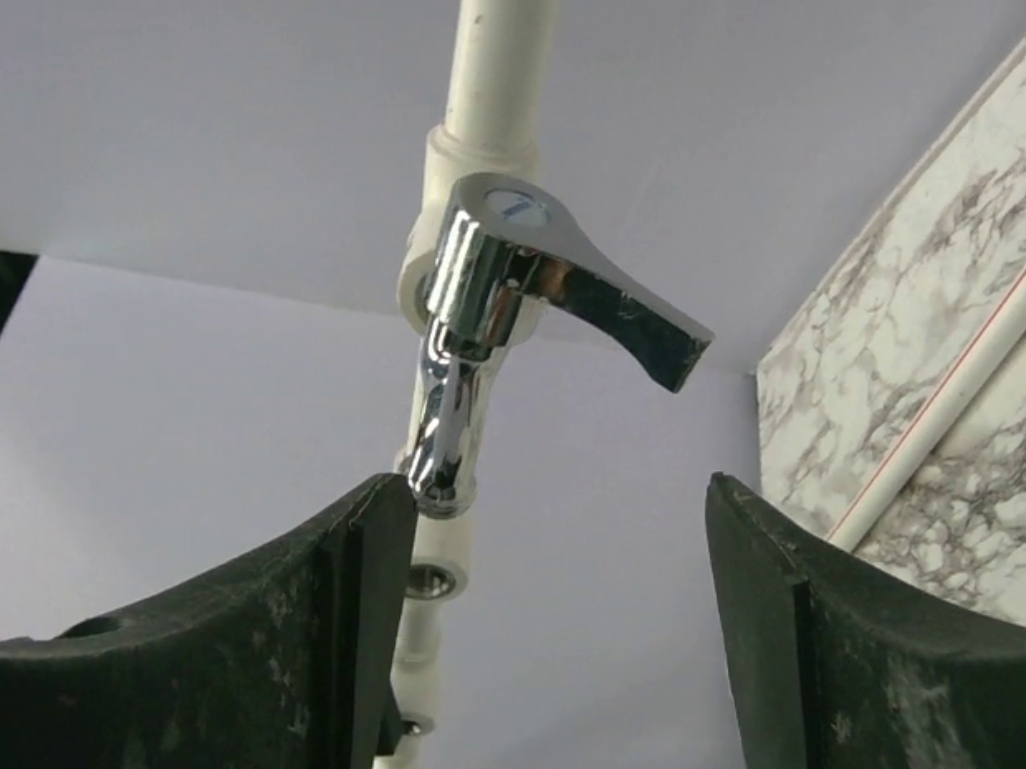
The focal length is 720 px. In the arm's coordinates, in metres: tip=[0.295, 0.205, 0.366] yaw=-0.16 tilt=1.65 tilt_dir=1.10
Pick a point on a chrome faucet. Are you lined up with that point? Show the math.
Chrome faucet: pixel (518, 255)
Going straight down, the gripper lands: right of the image
Gap right in the image ~ 0.038 m (measured in the arm's xy plane; from this camera angle, the point appears left of the landing spot)
Gap up in the image ~ 0.028 m
Image right, in the arm's axes = (cos(yaw), sin(yaw)) = (cos(-0.16), sin(-0.16)) = (0.987, -0.159)
Image up, in the arm's axes = (-sin(yaw), cos(yaw)) = (0.159, 0.987)
Move = gap right * image right + gap up * image up = 0.038 * (0.987, -0.159) + 0.028 * (0.159, 0.987) = (0.042, 0.022) m
Goal = tip + move = (0.295, 0.205) + (0.042, 0.022) = (0.337, 0.227) m
Length of the move = sqrt(0.042**2 + 0.022**2) = 0.047 m
Lined up (within 0.02 m)? 0.047 >= 0.02, so no
